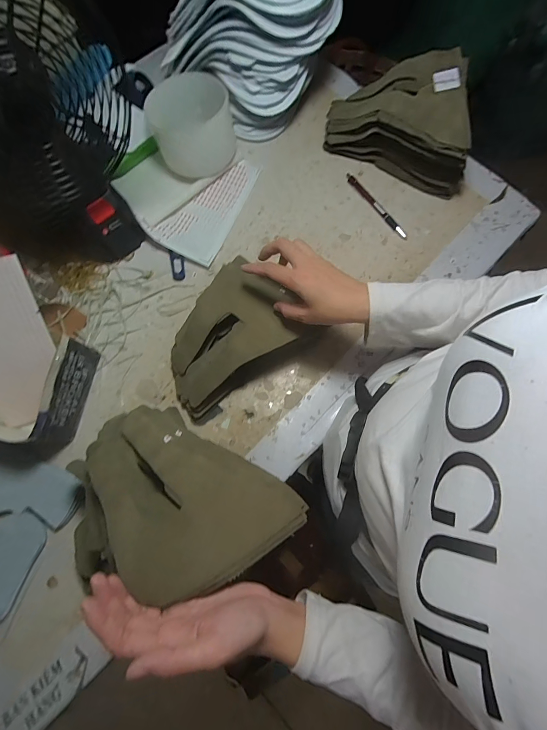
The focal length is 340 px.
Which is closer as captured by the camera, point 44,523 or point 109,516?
point 109,516

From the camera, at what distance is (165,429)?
1.139 ft

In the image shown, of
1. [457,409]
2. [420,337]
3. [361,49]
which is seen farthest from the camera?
[361,49]

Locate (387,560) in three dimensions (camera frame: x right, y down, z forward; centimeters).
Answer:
(10.1, 17.4, 30.7)

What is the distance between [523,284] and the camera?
1.119ft

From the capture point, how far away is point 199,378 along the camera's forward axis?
45.6cm

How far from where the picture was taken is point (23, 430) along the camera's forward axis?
0.470 meters

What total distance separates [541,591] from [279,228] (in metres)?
0.524

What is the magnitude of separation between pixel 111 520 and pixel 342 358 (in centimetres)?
34.6

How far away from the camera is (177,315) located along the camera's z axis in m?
0.520

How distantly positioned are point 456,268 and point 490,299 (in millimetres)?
210

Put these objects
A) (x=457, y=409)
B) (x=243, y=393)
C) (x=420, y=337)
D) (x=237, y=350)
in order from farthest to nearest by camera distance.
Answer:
(x=243, y=393), (x=237, y=350), (x=420, y=337), (x=457, y=409)

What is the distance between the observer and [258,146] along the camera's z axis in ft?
1.940

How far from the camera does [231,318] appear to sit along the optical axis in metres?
0.450

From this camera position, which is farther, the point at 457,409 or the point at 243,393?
the point at 243,393

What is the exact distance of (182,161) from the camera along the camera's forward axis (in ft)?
1.771

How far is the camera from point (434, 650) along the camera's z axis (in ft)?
0.557

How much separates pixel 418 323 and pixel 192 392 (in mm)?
287

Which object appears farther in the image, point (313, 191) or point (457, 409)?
point (313, 191)

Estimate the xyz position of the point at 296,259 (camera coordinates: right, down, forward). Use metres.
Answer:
(0.025, -0.119, 0.388)

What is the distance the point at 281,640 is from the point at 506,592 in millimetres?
186

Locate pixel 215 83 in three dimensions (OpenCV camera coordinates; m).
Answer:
(-0.088, -0.425, 0.520)
